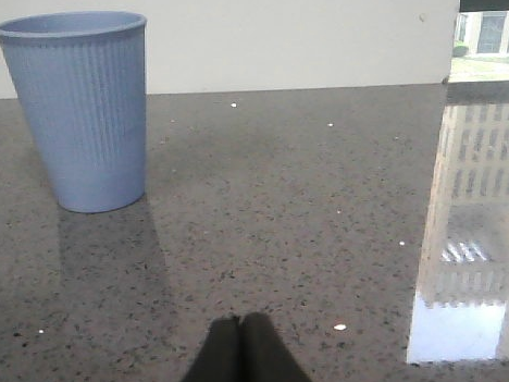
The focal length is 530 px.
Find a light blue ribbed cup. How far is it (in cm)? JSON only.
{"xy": [76, 64], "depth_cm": 26.9}
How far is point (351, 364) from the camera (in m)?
0.207
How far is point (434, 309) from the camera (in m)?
0.235
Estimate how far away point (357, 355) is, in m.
0.211
